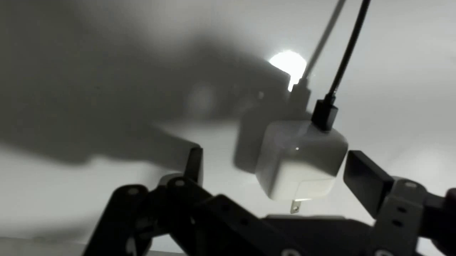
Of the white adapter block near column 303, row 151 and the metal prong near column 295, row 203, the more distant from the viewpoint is the metal prong.
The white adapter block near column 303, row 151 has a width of 49 mm.
